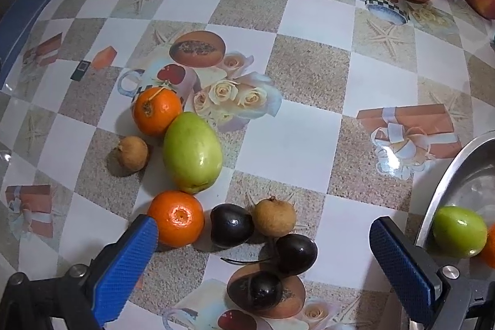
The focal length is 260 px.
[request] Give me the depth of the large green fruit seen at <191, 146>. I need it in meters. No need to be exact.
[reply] I'd say 0.15 meters.
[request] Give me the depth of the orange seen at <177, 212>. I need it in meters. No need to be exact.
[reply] I'd say 0.14 meters.
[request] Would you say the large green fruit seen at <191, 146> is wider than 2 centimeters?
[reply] Yes.
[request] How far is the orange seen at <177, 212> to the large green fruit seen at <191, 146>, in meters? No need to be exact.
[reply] 0.04 meters
